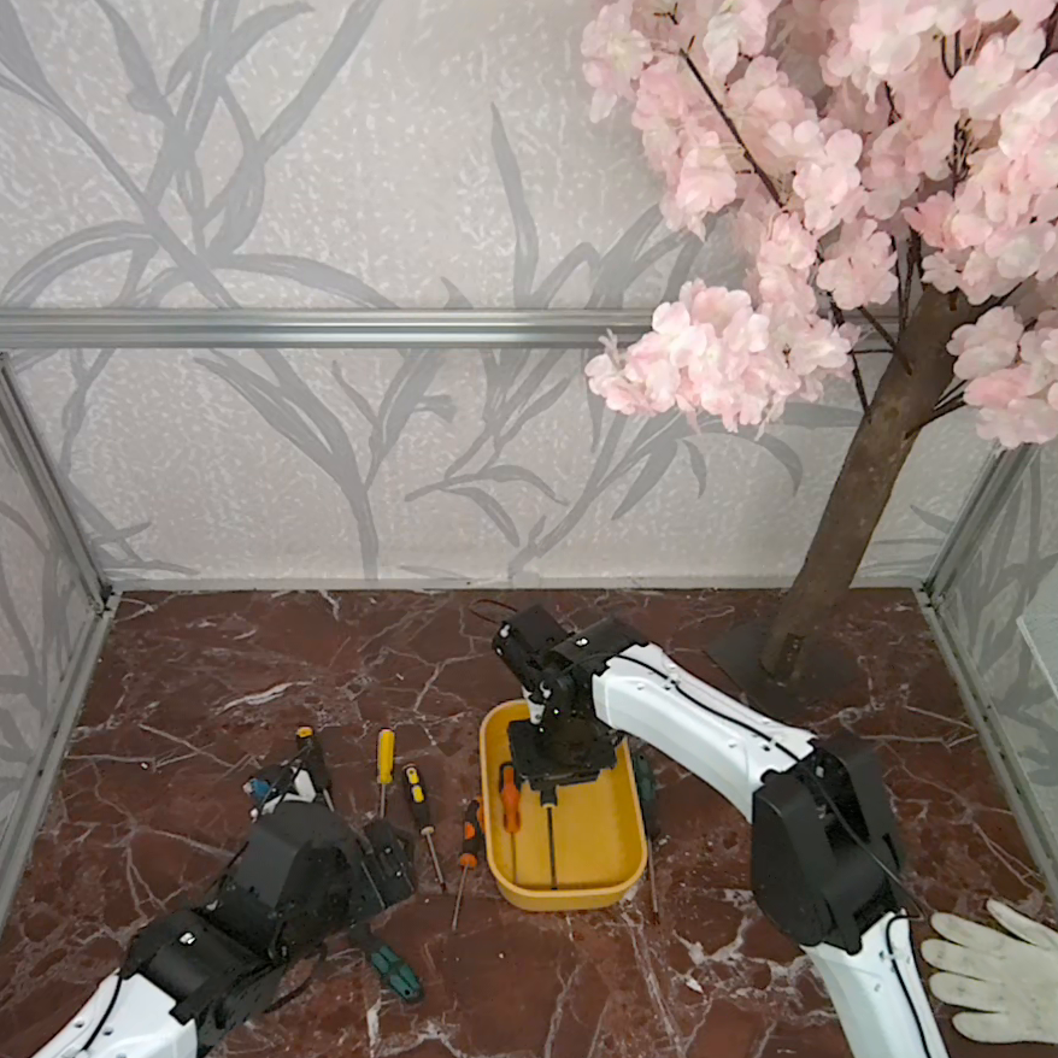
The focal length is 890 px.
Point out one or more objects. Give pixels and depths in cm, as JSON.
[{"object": "black yellow small screwdriver", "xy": [418, 789], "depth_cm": 100.2}, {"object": "small orange black screwdriver", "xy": [472, 815], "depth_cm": 98.2}, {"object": "yellow handle screwdriver", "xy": [386, 746], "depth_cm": 104.5}]
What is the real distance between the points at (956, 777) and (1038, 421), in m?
0.53
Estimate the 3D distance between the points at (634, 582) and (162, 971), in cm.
88.0
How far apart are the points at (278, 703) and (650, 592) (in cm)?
52.4
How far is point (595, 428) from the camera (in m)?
1.09
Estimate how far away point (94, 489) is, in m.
1.14
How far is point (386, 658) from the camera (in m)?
1.15
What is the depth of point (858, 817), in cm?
60.1
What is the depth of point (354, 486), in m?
1.15
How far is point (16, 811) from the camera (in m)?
1.06
